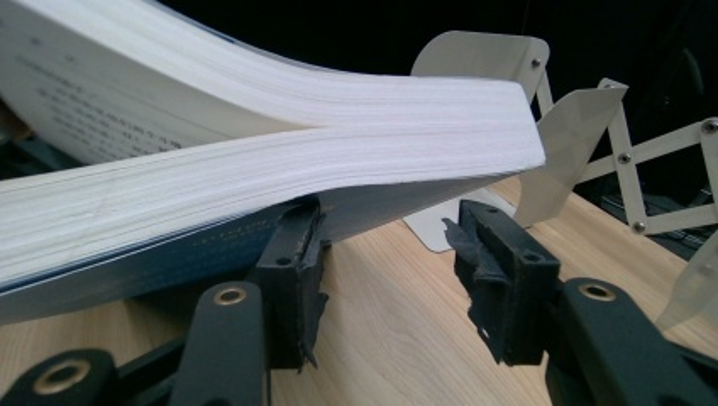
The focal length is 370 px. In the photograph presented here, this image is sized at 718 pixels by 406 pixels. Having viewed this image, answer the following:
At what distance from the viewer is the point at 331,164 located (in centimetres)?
11.9

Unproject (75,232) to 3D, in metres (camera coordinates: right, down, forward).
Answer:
(-0.077, 0.008, 0.100)

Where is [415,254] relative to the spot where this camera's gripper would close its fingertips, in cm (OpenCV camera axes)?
(4.4, 3.7, 22.0)

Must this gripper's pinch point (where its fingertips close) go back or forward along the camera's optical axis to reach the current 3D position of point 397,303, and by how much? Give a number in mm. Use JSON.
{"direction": "forward", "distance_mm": 172}

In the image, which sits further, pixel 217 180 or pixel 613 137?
pixel 613 137

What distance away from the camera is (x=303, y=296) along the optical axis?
7.2cm

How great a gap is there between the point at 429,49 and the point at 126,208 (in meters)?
0.288

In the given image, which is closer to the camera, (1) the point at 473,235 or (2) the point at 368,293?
(1) the point at 473,235

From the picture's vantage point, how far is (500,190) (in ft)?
1.438

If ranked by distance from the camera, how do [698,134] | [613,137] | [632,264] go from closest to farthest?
[698,134]
[613,137]
[632,264]

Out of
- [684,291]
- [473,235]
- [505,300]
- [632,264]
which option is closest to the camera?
[505,300]

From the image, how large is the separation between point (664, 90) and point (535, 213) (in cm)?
125.5

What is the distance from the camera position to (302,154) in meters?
0.120

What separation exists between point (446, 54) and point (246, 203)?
0.907 ft

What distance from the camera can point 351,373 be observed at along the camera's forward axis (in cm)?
23.5

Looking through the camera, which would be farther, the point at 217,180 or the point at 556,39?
the point at 556,39

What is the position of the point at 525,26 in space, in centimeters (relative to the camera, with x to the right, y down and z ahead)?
(59.5, -63.0, 129.0)

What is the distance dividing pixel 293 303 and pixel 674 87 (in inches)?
61.90

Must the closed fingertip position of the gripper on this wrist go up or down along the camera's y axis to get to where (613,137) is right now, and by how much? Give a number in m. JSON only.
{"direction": "up", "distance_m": 0.065}

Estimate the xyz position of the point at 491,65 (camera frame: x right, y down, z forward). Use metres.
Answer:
(0.130, -0.135, 0.355)

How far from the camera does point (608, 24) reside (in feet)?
3.834

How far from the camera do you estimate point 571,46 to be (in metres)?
1.247

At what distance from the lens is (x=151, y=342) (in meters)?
0.237

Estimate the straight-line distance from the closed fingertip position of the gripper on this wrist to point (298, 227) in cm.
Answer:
3.4

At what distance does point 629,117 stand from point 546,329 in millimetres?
1550

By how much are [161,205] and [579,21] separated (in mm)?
1484

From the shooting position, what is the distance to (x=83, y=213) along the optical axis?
0.333ft
